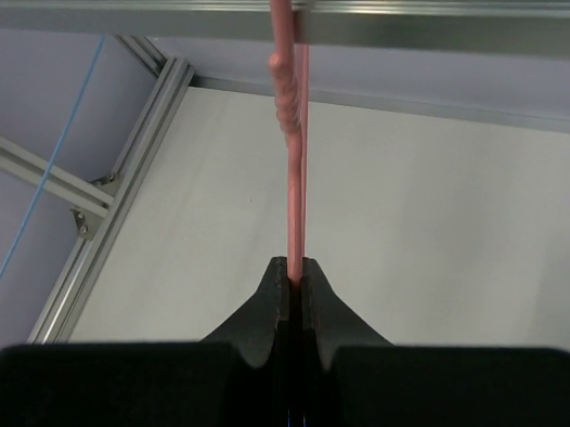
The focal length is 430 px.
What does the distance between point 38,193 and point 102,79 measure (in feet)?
0.75

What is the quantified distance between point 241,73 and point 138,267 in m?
0.37

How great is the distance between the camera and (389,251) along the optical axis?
547 mm

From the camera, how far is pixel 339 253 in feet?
1.88

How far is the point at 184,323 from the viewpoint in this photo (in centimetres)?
62.0

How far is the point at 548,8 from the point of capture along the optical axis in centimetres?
6.0

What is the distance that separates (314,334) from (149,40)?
802mm

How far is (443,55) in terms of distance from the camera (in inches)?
20.23

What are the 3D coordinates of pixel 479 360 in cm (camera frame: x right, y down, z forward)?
(1.6, 1.2, 3.3)

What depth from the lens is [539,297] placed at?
0.47 metres

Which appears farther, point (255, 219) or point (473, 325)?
point (255, 219)

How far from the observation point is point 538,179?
512mm

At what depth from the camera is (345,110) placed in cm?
65.6

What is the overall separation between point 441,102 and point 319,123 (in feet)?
0.60

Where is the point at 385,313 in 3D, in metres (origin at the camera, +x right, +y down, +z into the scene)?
(0.124, 0.124, 0.521)

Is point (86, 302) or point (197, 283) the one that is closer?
point (197, 283)

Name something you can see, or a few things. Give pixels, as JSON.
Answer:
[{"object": "pink hanger", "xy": [295, 188]}]

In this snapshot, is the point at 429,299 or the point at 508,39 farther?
the point at 429,299
